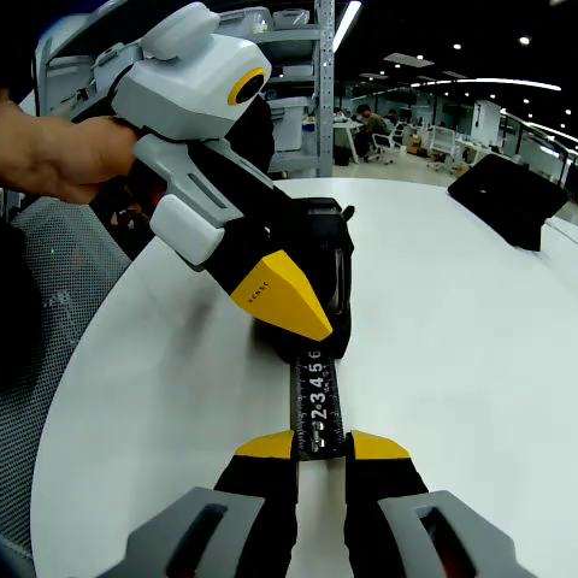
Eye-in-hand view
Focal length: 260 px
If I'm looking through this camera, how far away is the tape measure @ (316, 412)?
Approx. 11.7 cm.
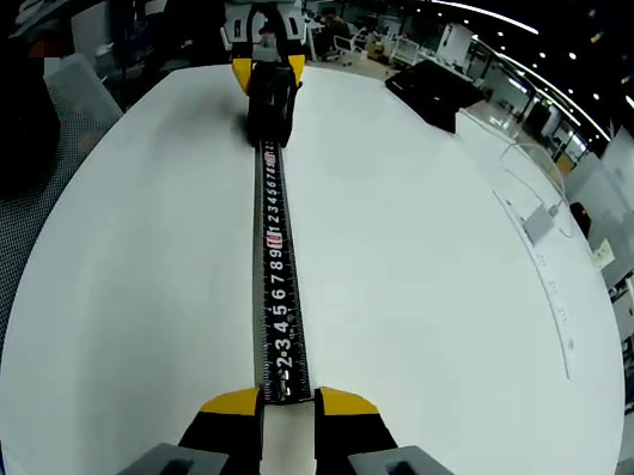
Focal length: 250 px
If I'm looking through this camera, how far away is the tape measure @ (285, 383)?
Approx. 11.9 cm.
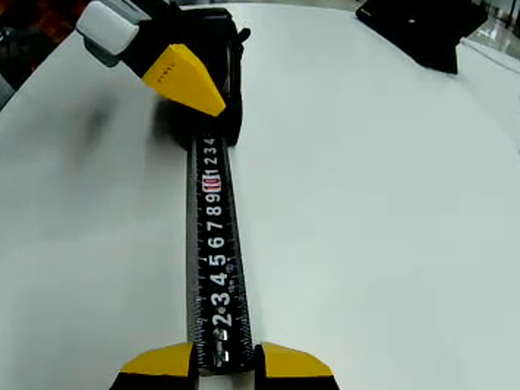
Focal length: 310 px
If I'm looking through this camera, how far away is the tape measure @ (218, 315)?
Approx. 11.8 cm.
